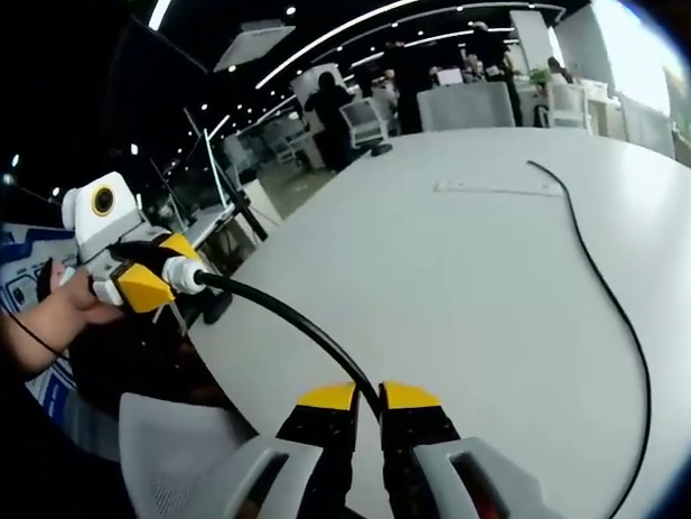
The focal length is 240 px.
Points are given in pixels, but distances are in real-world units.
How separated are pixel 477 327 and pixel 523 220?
229 millimetres

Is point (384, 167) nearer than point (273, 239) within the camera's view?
No

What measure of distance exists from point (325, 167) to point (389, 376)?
399.2 cm

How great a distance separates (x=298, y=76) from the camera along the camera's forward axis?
166.97 inches

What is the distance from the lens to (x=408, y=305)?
304 millimetres

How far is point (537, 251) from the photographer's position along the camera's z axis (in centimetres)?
26.2

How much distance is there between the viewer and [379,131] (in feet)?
7.734

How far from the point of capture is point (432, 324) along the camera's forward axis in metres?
0.265

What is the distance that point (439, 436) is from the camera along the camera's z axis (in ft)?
0.176

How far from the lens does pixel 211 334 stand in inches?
17.63

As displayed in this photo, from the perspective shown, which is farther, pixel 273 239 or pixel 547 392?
pixel 273 239

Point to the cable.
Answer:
(295,322)

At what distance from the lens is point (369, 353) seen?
272 mm

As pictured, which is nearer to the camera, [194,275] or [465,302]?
[194,275]

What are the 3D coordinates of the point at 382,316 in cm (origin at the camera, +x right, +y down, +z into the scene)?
(4.9, 7.6, 30.8)

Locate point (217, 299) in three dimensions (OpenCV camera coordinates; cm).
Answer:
(-30.0, 9.1, 49.2)

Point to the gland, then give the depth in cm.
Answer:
(184,276), 11.7 cm

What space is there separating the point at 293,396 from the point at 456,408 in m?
0.197

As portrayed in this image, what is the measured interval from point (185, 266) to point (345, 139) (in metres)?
3.420
